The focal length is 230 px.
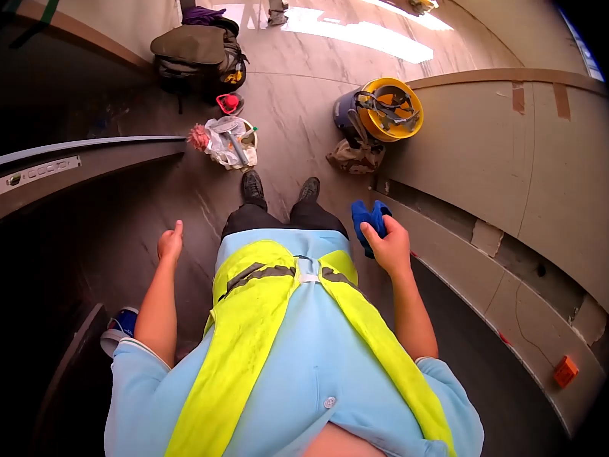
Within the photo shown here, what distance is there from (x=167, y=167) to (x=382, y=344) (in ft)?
3.906

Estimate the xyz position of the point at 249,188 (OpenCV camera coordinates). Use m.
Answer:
(-0.278, -0.205, 1.152)

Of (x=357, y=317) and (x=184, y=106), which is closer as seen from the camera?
(x=357, y=317)

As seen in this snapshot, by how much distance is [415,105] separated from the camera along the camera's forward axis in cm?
73.4

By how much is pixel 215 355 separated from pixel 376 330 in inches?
7.83

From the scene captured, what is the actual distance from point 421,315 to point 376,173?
3.392 feet

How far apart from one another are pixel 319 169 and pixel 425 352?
1043 mm

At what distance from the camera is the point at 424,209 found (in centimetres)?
97.0

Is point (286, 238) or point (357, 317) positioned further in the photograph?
point (286, 238)

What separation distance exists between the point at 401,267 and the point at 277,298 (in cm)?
24.4

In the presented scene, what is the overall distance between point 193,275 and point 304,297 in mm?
1089

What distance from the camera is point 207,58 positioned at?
603mm

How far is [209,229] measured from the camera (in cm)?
119.7

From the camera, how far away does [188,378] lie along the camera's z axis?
17.8cm

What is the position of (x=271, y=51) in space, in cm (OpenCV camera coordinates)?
(-14.1, -91.0, 93.7)

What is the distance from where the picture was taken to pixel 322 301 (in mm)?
313

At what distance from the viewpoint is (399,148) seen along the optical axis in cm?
110.2

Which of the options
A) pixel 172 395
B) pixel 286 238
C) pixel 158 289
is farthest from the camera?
pixel 286 238

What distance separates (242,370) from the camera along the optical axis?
19.2 cm

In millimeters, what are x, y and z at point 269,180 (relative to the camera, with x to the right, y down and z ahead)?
(-184, -256, 1216)

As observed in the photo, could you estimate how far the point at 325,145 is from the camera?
3.953 ft

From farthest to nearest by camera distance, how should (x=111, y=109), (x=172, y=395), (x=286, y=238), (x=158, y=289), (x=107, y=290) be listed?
(x=107, y=290), (x=111, y=109), (x=286, y=238), (x=158, y=289), (x=172, y=395)

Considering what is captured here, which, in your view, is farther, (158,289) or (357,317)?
(158,289)
